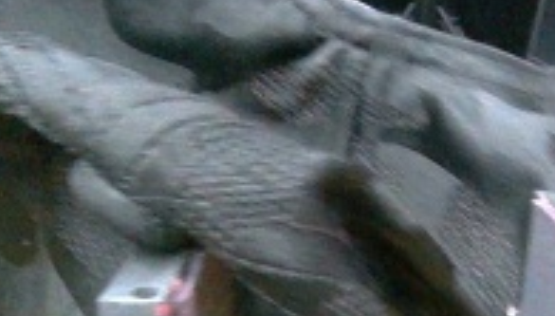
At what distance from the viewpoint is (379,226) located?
0.098 meters

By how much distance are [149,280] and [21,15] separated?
0.054 meters

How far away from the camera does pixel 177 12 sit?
116 millimetres

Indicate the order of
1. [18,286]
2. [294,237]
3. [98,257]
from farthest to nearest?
1. [18,286]
2. [98,257]
3. [294,237]

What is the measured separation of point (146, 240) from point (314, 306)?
0.089ft

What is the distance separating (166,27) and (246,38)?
0.015 m

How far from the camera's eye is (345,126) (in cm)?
12.4

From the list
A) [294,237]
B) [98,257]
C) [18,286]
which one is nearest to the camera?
[294,237]

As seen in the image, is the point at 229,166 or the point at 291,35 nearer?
the point at 229,166

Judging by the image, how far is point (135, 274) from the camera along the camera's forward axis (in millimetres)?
84

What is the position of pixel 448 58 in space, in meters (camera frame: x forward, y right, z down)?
(0.147, 0.041, -0.024)

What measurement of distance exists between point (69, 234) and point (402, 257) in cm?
6.1

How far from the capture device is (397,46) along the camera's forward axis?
14.1 cm

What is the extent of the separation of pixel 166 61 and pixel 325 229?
48mm

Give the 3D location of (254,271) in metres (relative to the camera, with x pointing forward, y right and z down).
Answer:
(0.087, -0.003, 0.016)

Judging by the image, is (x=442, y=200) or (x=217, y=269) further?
(x=442, y=200)

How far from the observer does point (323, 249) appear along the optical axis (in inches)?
3.61

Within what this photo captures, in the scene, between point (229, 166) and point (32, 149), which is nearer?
point (229, 166)

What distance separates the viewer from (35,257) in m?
0.129

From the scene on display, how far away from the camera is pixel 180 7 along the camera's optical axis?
0.117 metres

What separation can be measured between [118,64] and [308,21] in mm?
40

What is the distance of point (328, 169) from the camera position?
94 millimetres

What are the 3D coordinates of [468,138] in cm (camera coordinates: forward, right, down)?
(12.2, 3.8, -0.4)
